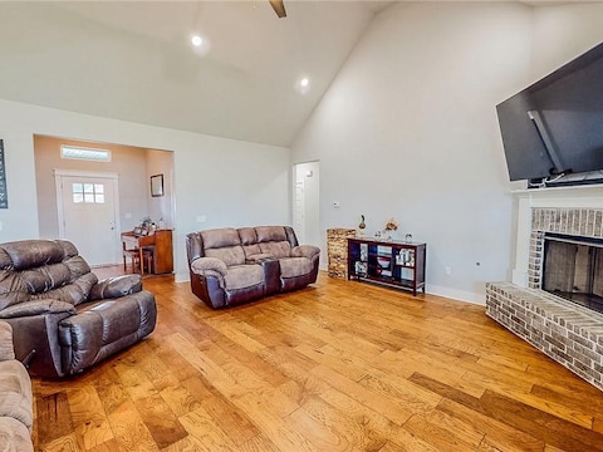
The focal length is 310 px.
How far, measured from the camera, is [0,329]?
1.86m

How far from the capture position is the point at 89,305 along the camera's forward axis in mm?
2905

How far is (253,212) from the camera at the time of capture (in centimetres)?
631

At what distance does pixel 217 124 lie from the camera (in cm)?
546

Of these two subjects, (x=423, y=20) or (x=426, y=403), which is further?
(x=423, y=20)

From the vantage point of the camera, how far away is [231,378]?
2373 millimetres

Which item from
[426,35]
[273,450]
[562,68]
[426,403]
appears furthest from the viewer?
[426,35]

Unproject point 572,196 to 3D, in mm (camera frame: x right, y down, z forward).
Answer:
(2559, -280, 2705)

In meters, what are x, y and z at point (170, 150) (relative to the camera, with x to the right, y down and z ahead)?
(-2.15, -1.26, 5.23)

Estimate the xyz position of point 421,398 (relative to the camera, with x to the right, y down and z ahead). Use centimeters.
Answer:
(83, 118, 203)

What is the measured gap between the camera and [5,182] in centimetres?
393

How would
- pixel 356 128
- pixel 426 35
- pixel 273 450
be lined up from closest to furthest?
pixel 273 450 < pixel 426 35 < pixel 356 128

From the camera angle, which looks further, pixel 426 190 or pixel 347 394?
pixel 426 190

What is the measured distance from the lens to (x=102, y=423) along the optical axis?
1.94 m

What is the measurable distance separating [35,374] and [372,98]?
523 cm

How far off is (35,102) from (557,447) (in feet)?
19.7

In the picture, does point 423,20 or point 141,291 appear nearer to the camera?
point 141,291

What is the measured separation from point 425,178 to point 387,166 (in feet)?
2.31

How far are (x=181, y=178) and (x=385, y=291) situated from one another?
150 inches

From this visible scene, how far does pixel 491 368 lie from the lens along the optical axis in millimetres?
2357

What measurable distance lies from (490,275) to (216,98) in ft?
15.6

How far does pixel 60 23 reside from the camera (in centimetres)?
337

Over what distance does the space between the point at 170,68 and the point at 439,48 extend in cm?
368
